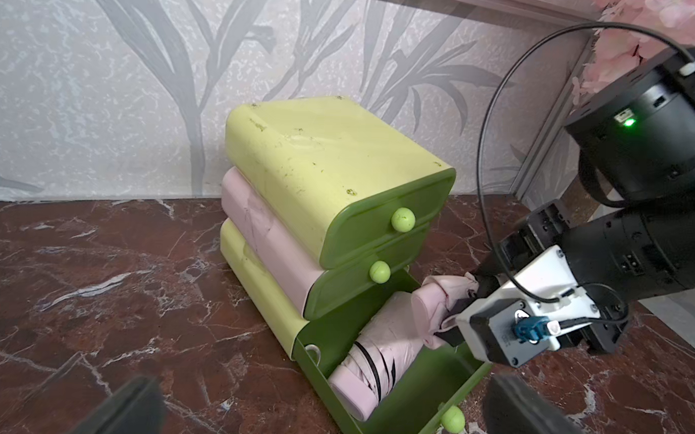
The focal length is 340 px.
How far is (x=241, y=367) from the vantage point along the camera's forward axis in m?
0.388

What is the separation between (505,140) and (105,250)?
0.865 m

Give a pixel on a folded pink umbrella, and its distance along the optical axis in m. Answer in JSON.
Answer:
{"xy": [368, 360], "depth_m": 0.386}

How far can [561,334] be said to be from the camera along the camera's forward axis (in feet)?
0.847

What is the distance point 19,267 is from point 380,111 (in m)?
0.621

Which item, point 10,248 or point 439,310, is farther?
point 10,248

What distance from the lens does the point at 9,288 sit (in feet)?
1.266

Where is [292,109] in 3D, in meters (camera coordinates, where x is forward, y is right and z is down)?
(0.397, -0.067, -0.121)

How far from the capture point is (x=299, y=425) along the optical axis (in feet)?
1.177

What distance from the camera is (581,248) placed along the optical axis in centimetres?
25.7

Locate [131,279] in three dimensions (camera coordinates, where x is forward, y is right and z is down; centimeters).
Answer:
(43.8, -29.0, 7.8)

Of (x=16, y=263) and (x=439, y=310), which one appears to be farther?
(x=16, y=263)

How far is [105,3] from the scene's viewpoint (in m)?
0.428

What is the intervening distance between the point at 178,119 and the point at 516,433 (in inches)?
23.78

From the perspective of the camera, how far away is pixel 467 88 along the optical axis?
2.415 ft

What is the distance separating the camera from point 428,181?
35.8 centimetres

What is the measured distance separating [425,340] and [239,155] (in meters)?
0.262

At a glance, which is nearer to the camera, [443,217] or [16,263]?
[16,263]
